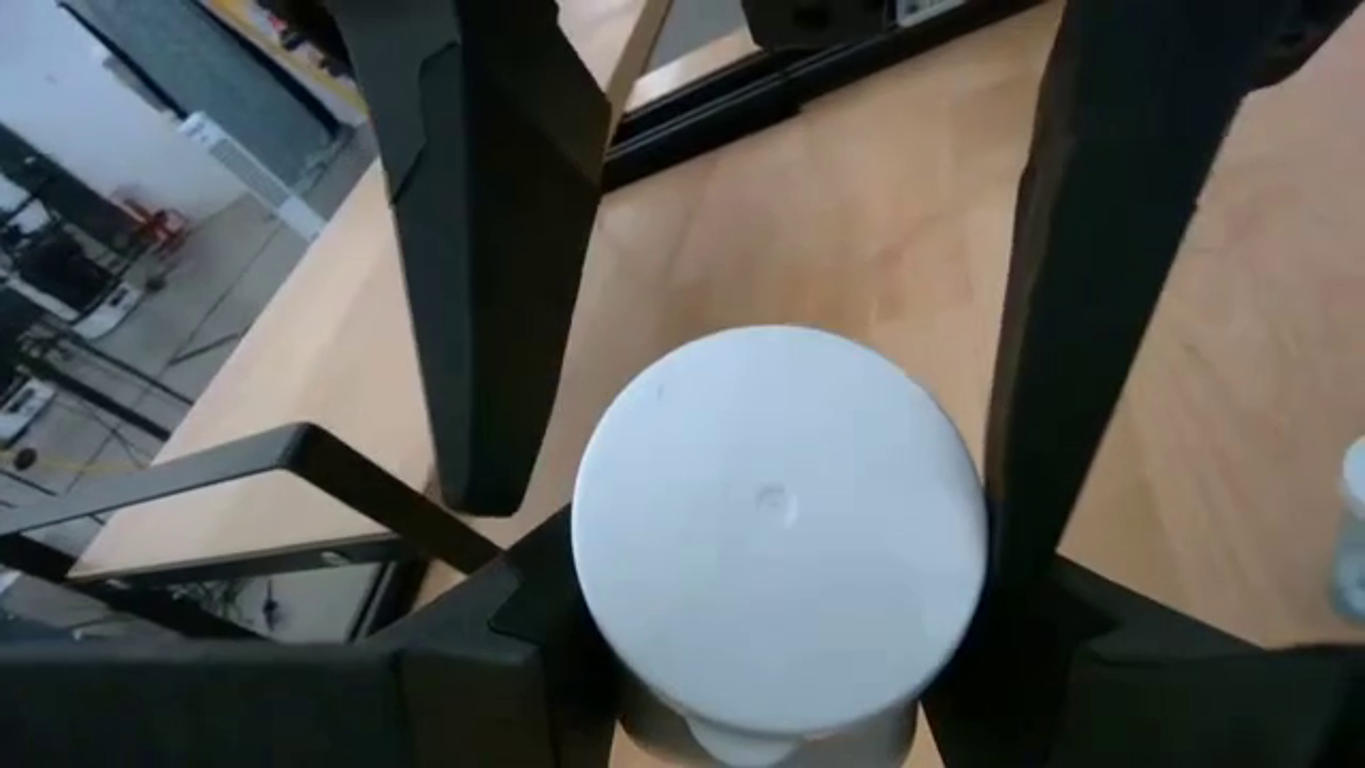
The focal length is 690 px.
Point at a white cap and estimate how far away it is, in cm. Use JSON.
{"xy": [779, 508], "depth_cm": 6.2}
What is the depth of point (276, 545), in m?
0.184
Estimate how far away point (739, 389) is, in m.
0.068
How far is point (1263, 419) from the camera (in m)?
0.214
